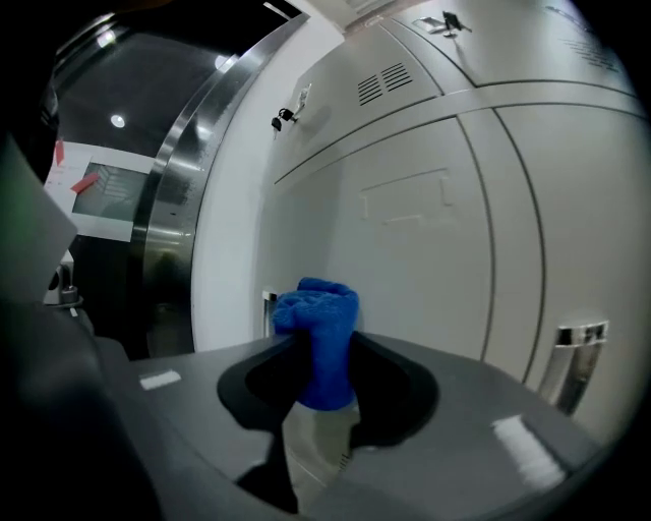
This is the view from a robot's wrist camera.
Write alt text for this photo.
A gripper holds a bunched blue cloth in front of pale panels with latches and vents.
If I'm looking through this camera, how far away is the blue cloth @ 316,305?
~0.101 meters
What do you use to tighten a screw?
A screwdriver
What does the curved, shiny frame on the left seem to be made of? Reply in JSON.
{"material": "metal"}
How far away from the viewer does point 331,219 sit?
~0.145 meters
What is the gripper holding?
A blue cloth
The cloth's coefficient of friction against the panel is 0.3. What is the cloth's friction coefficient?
0.3
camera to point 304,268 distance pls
~0.164 meters
